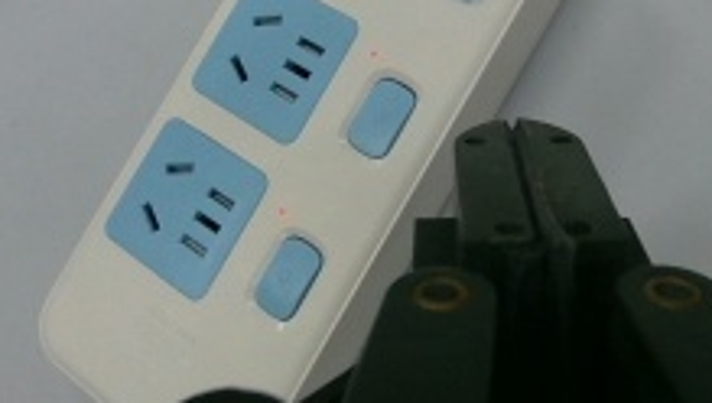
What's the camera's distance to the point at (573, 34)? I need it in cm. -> The point at (573, 34) is at a depth of 17.5 cm.
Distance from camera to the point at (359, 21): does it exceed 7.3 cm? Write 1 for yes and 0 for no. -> 1
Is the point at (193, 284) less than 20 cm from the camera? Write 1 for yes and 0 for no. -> 1
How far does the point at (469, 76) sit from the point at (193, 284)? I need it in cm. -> A string stretched from the point at (193, 284) to the point at (469, 76) would measure 8.0 cm.
